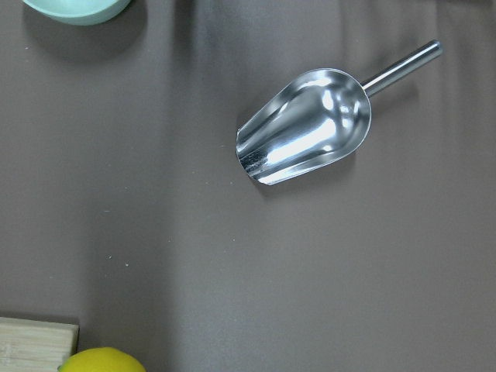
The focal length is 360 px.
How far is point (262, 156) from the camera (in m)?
0.384
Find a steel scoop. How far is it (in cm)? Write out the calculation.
Position in the image: (315, 122)
Edge pixels: (311, 70), (366, 134)
Apparent size = √((366 - 311)² + (134 - 70)²) = 84 px
Physical size ≈ 8.7 cm
Depth = focal length · physical size / apparent size = 360 · 8.7 / 84 = 37.3 cm
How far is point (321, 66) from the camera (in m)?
0.412
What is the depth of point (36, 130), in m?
0.385
